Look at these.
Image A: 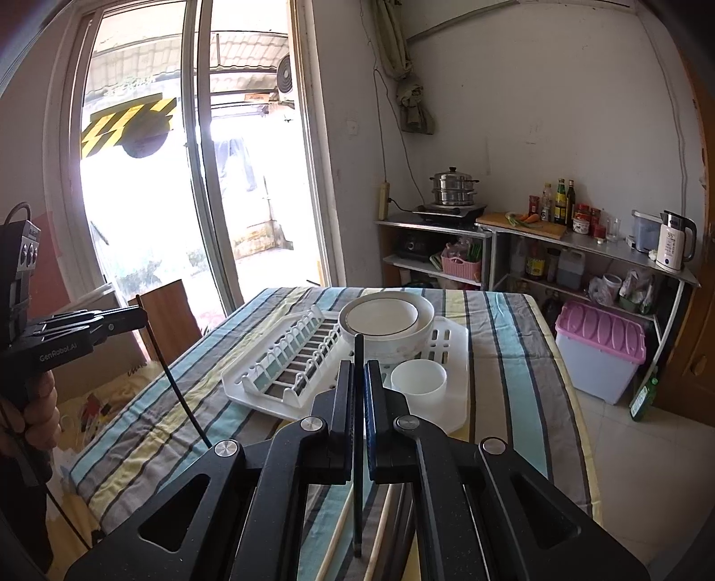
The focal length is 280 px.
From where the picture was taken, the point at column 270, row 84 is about ninety-four inches away.
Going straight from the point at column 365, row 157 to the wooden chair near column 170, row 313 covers fifty-three inches.
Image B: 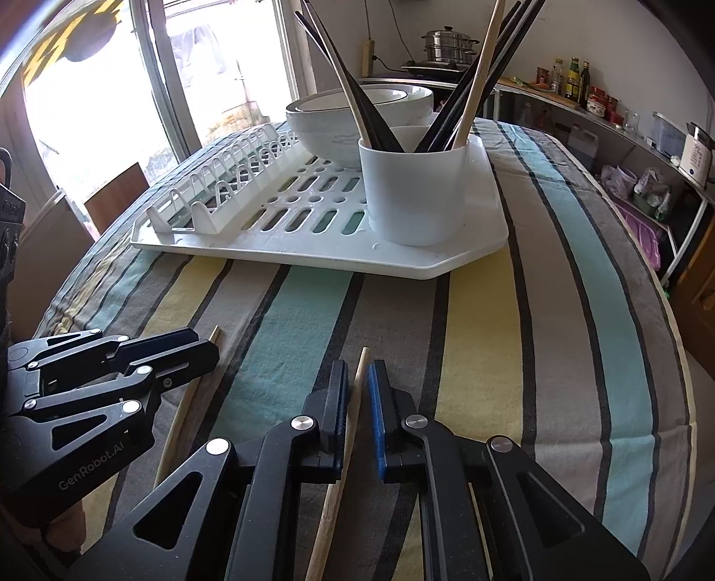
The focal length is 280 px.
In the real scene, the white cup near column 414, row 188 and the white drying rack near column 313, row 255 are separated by three inches, point to point.
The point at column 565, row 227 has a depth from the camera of seven inches.
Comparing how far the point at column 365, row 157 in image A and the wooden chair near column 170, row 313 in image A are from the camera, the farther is the point at column 365, row 157 in image A.
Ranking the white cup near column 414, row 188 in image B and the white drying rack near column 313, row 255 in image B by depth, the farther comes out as the white drying rack.
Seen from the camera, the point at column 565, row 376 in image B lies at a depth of four inches.
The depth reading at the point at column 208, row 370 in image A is nineteen inches.
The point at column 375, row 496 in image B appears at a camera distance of four inches.
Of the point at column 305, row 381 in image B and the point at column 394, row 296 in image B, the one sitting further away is the point at column 394, row 296 in image B.
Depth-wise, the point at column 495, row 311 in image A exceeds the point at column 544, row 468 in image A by thirteen inches.
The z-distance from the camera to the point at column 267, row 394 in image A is sixteen inches.
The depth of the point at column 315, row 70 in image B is thirty-eight inches.
